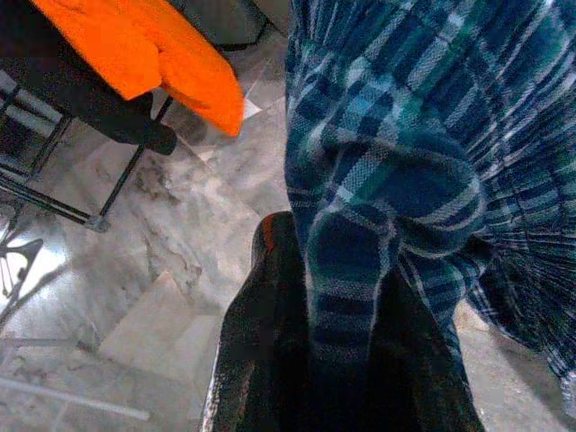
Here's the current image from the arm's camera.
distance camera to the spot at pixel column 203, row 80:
920mm
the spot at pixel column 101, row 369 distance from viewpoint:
1027mm
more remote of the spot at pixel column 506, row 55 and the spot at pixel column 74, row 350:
the spot at pixel column 74, row 350
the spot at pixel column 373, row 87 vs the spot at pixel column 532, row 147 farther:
the spot at pixel column 532, row 147
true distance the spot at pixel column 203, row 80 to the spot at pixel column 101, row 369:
842mm
